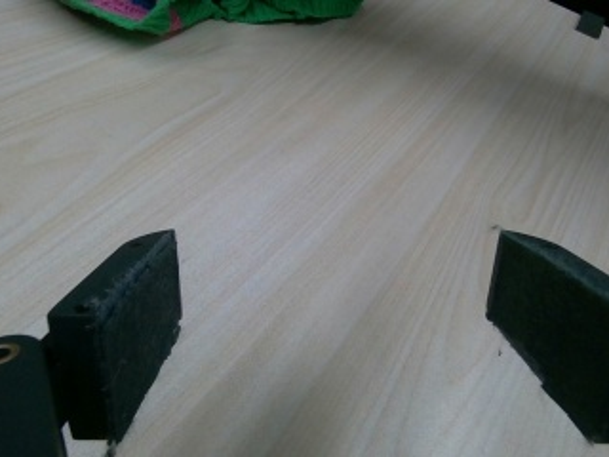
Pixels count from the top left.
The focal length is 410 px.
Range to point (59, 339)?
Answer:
about 62mm
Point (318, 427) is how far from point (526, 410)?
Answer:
about 76mm
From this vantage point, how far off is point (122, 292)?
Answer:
about 69mm
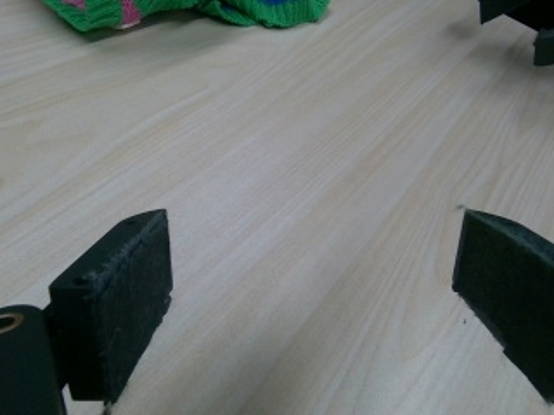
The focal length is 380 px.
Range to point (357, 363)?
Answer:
about 141mm
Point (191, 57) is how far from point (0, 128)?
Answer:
about 109mm
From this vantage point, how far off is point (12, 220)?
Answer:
about 147mm
